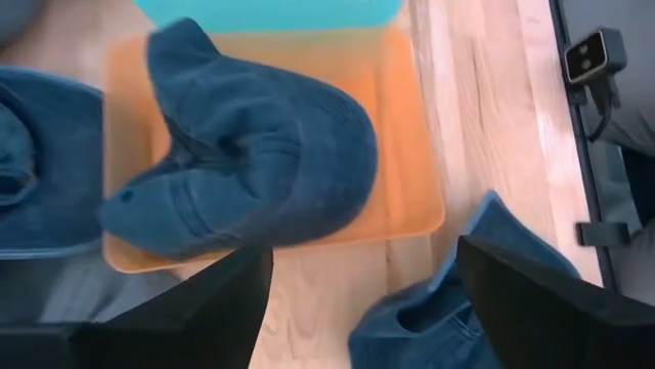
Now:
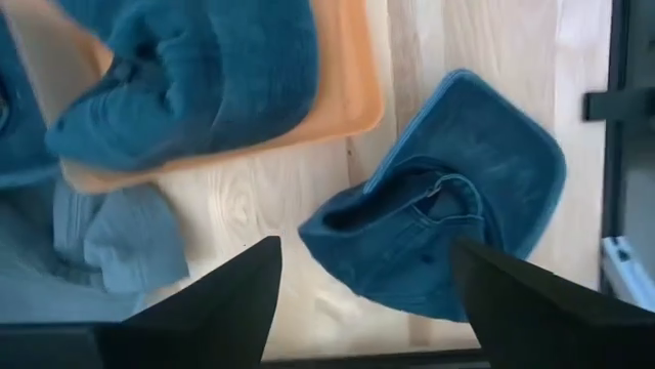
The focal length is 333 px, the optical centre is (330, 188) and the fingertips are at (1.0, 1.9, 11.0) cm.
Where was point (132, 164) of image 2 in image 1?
[194, 244]
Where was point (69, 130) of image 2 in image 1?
[136, 201]
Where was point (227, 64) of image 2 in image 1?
[305, 161]
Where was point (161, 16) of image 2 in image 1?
[261, 114]
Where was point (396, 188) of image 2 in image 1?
[446, 294]
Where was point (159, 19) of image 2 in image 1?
[261, 115]
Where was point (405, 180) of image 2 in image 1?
[452, 287]
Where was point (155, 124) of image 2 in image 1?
[236, 203]
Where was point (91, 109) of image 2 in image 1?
[170, 183]
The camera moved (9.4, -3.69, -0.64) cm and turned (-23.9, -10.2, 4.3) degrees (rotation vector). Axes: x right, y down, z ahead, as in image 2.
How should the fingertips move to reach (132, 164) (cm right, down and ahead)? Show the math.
Same point in image 1: (194, 244)
Lens distortion: small
With the camera's turn undone = (194, 244) rotated by (23.9, 10.2, -4.3) degrees = (258, 111)
Disparity in x = 258 - 132 = 126 px
Pixels from centre = 258 - 330 = -72 px
Depth = (focal length * move right - pixels from centre * move ahead) / disparity = (333 * 9.4 - (-72) * (-0.64)) / 126 = (3130.2 - 46.08) / 126 = 3084.12 / 126 = 24.5 cm
Right of the camera = (x - centre x) * depth / focal length = (132 - 330) * 24.5 / 333 = -14.6 cm
Down from the camera = (y - centre y) * depth / focal length = (164 - 188) * 24.5 / 333 = -1.8 cm
Offset = (right, down, depth) - fingertips = (-14.6, -1.8, 24.5) - (1.0, 1.9, 11.0) = (-15.6, -3.7, 13.5) cm
Would the fingertips close on that exact spot? no
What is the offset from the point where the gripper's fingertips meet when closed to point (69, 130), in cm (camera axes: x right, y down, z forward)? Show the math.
Same point in image 1: (136, 201)
Lens distortion: small
With the camera's turn undone = (136, 201) rotated by (23.9, 10.2, -4.3) degrees = (196, 73)
Disparity in x = 196 - 69 = 127 px
Pixels from centre = 196 - 330 = -134 px
Depth = (focal length * move right - pixels from centre * move ahead) / disparity = (333 * 9.4 - (-134) * (-0.64)) / 127 = (3130.2 - 85.76) / 127 = 3044.44 / 127 = 24.0 cm
Right of the camera ≈ -19.1 cm
Down from the camera ≈ -4.2 cm
Offset = (right, down, depth) - fingertips = (-19.1, -4.2, 24.0) - (1.0, 1.9, 11.0) = (-20.1, -6.1, 13.0) cm
Would the fingertips close on that exact spot? no
